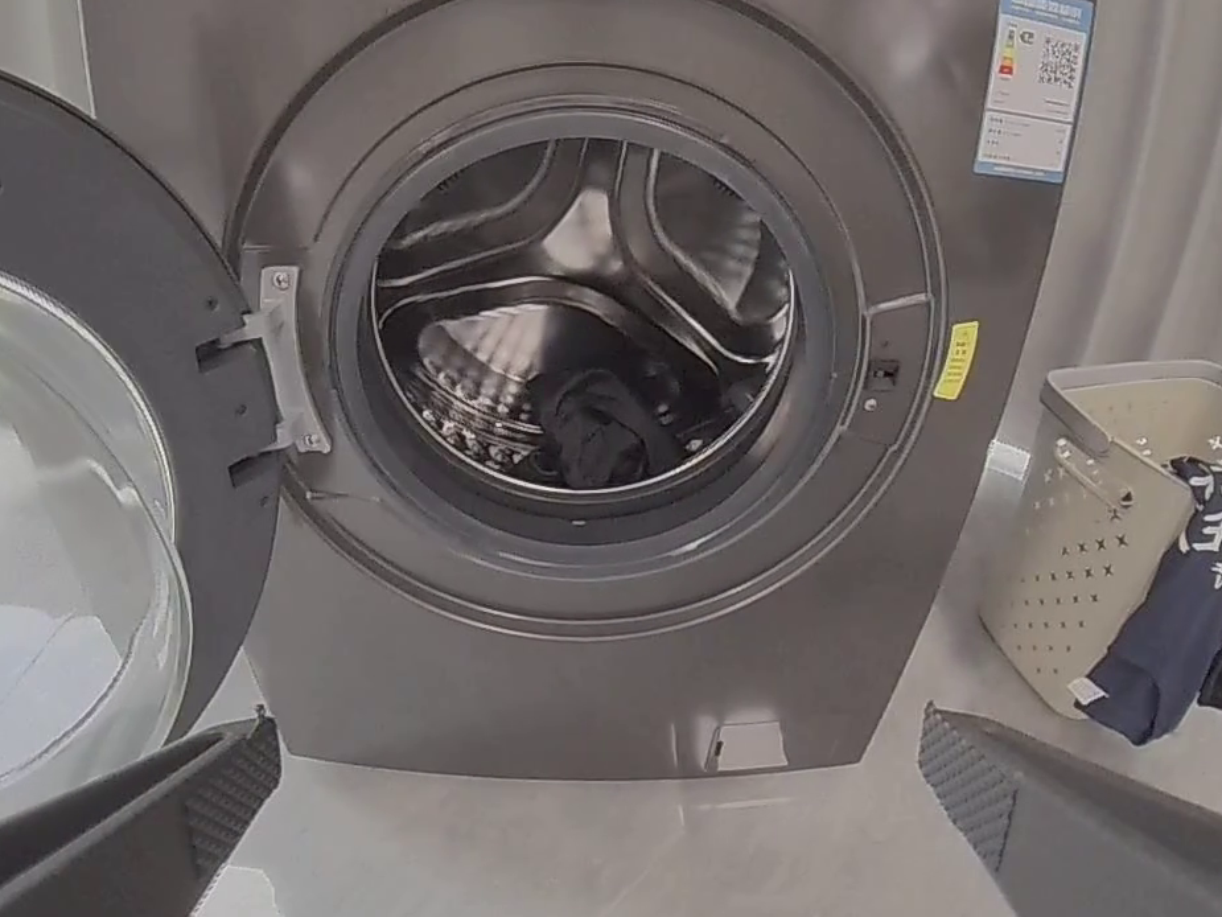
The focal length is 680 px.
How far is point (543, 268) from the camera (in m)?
0.688
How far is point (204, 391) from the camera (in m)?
0.349
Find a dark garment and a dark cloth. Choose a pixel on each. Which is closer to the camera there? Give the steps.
Dark garment: pixel (1146, 687), depth ≈ 50.5 cm
Dark cloth: pixel (600, 434), depth ≈ 58.9 cm
Compare the depths: 50.5 < 58.9
Closer: dark garment
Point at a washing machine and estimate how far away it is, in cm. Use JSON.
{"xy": [502, 320], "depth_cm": 70.2}
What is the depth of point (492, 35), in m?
0.334
